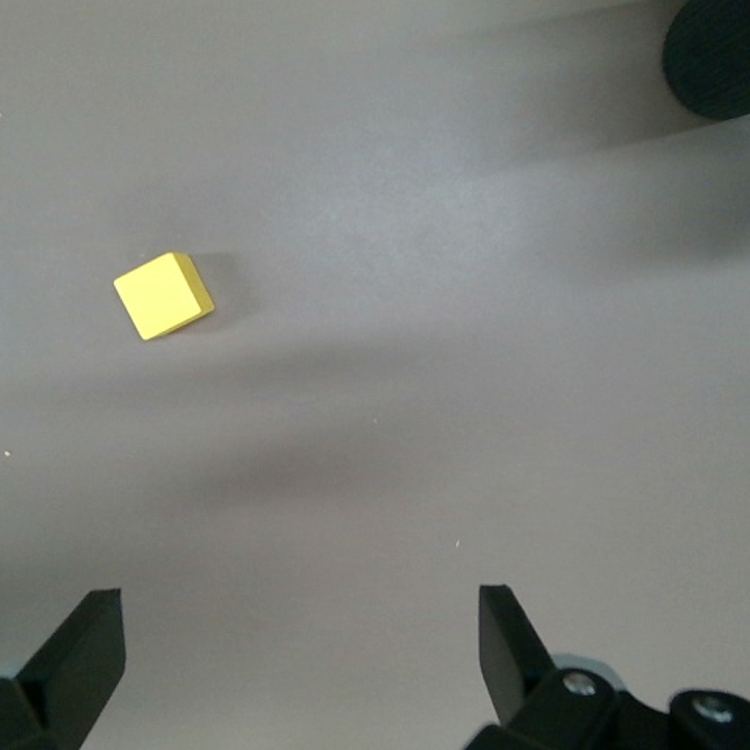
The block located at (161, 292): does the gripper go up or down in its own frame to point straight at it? Up
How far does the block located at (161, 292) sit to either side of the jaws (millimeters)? Left: 117 mm
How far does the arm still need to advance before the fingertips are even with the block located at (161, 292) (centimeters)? About 28.8 cm
